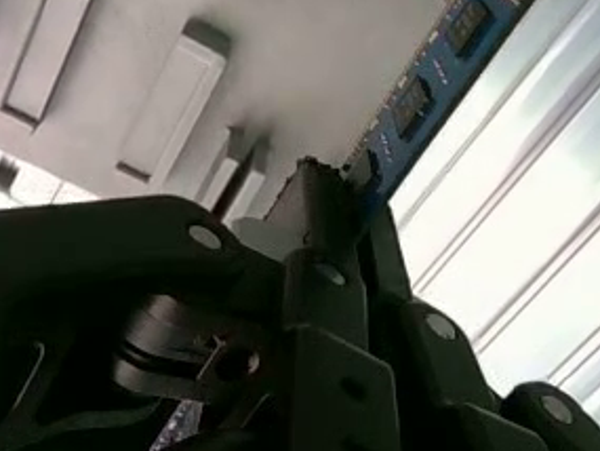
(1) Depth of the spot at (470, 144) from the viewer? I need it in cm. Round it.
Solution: 31 centimetres
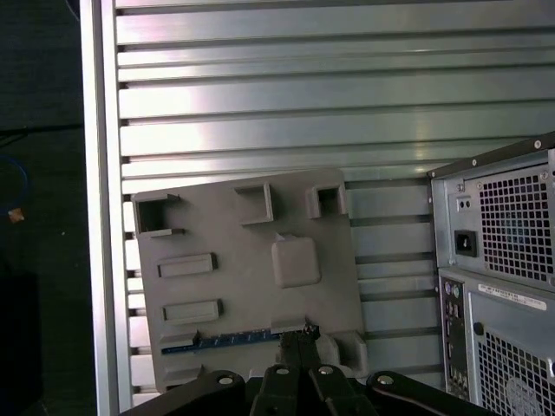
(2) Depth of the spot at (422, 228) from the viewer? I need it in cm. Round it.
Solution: 36 centimetres
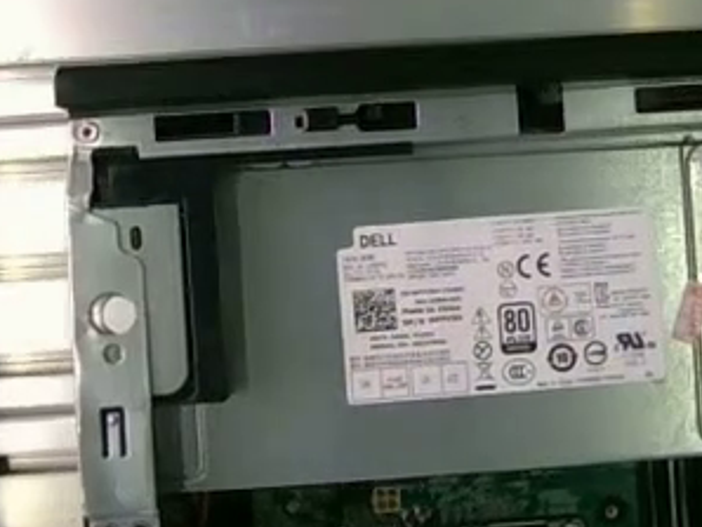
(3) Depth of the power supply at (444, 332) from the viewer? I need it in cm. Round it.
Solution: 23 centimetres
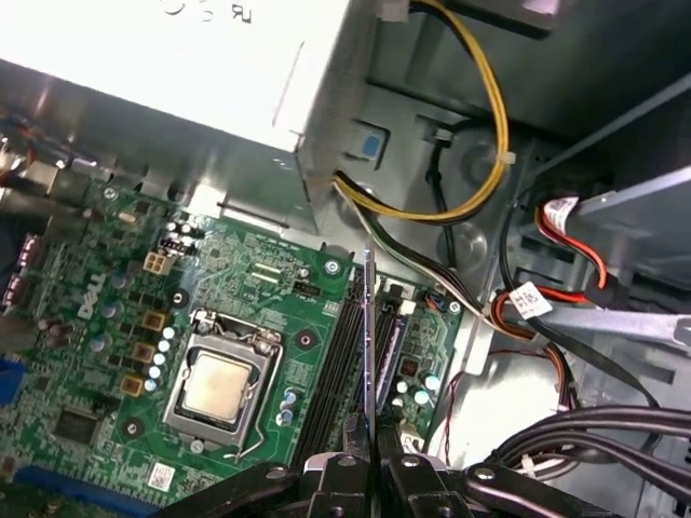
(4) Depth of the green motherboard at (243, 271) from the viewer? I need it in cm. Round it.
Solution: 24 centimetres
